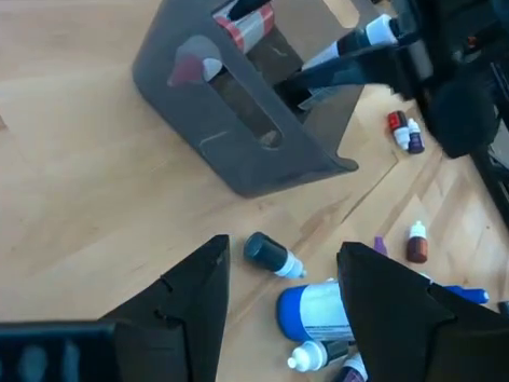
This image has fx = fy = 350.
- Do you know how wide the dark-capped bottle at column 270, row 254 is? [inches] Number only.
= 0.7
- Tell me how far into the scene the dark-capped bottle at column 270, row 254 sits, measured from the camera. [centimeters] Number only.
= 22.3
